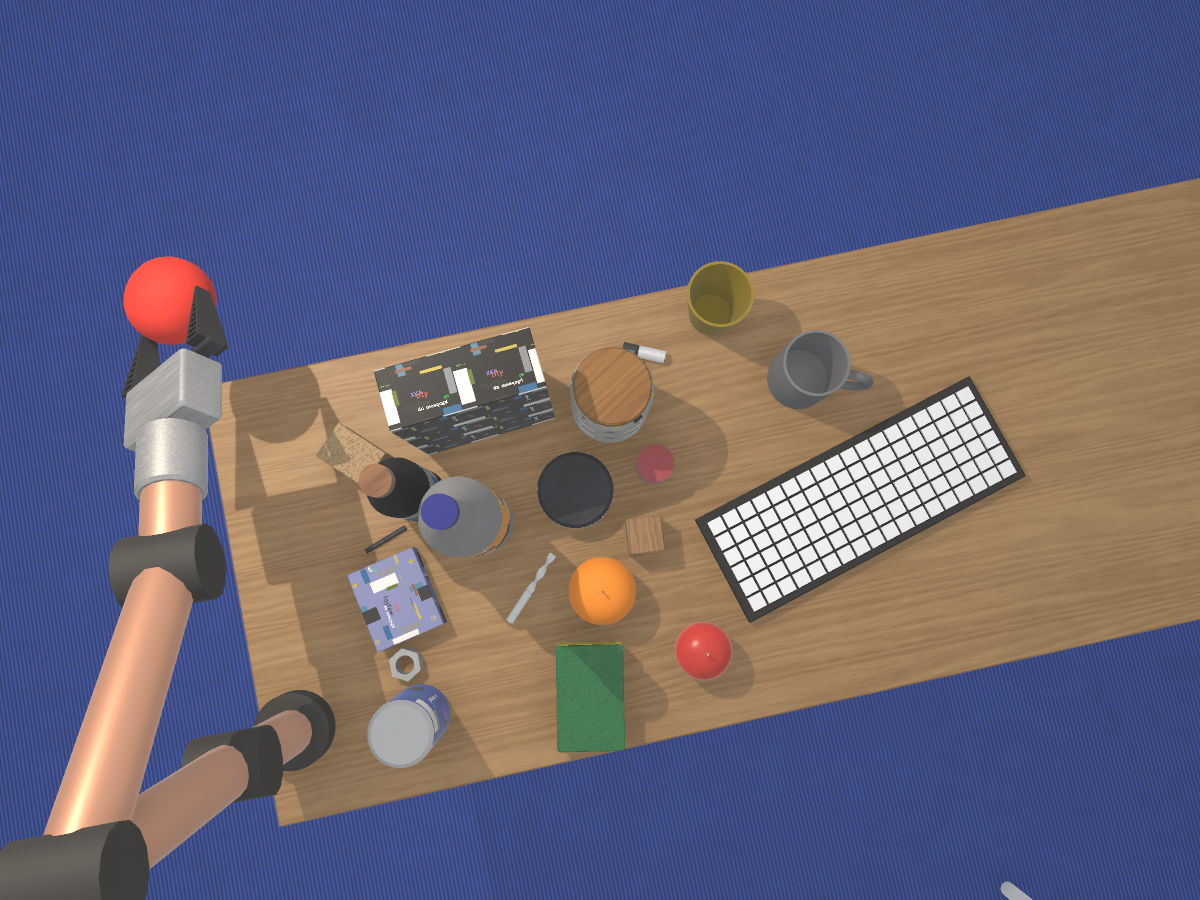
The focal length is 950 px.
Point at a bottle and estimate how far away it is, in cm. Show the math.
Position in the image: (464, 518)
Edges: (466, 477), (466, 556)
Size in pixels = 556 - 477 = 79 px
Real size ≈ 7.3 cm
Distance from the camera = focal length * real size / size in pixels = 950 * 7.3 / 79 = 87.8 cm
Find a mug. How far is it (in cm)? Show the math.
Position in the image: (812, 370)
Edges: (767, 382), (849, 356)
Size in pixels = sqrt((849 - 767)^2 + (382 - 356)^2) = 86 px
Real size ≈ 9.3 cm
Distance from the camera = focal length * real size / size in pixels = 950 * 9.3 / 86 = 102.7 cm
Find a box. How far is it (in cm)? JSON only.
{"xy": [350, 452], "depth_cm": 104.6}
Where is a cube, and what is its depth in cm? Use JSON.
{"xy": [644, 535], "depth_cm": 104.6}
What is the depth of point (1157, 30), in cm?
213.4
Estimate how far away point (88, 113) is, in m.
2.086
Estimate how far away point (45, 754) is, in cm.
194.2
